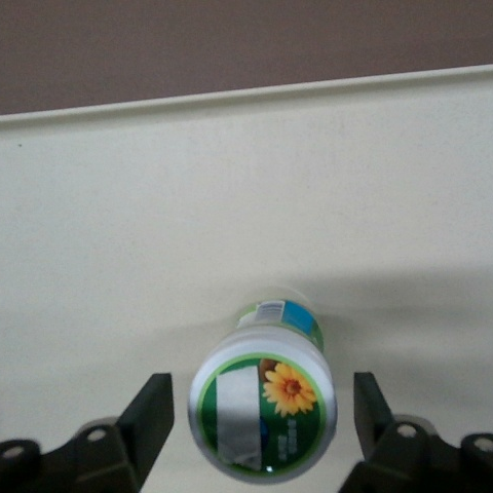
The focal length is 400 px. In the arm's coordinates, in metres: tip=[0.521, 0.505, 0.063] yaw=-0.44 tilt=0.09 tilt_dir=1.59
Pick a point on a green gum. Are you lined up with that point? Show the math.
Green gum: pixel (263, 412)
Spot straight below the gripper: (264, 382)
Error right in the picture: about 0.001 m
Error up in the picture: about -0.006 m
Picture right, in the arm's axes = (cos(yaw), sin(yaw)) = (cos(-0.44), sin(-0.44)) = (0.905, -0.426)
Picture up, in the arm's axes = (-sin(yaw), cos(yaw)) = (0.426, 0.905)
Move = error right * picture right + error up * picture up = 0.001 * (0.905, -0.426) + (-0.006) * (0.426, 0.905) = (-0.002, -0.006) m
New position = tip + move = (0.521, 0.505) + (-0.002, -0.006) = (0.519, 0.499) m
Length of the move = sqrt((-0.002)^2 + (-0.006)^2) = 0.006 m
Lined up (within 0.02 m)? 0.006 < 0.02, so yes
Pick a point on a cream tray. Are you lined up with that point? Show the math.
Cream tray: pixel (468, 206)
Spot straight below the gripper: (264, 382)
Error right in the picture: about 0.106 m
Error up in the picture: about 0.071 m
Picture right, in the arm's axes = (cos(yaw), sin(yaw)) = (cos(-0.44), sin(-0.44)) = (0.905, -0.426)
Picture up, in the arm's axes = (-sin(yaw), cos(yaw)) = (0.426, 0.905)
Move = error right * picture right + error up * picture up = 0.106 * (0.905, -0.426) + 0.071 * (0.426, 0.905) = (0.126, 0.019) m
New position = tip + move = (0.521, 0.505) + (0.126, 0.019) = (0.647, 0.524) m
Length of the move = sqrt(0.126^2 + 0.019^2) = 0.127 m
Lined up (within 0.02 m)? 0.127 >= 0.02, so no
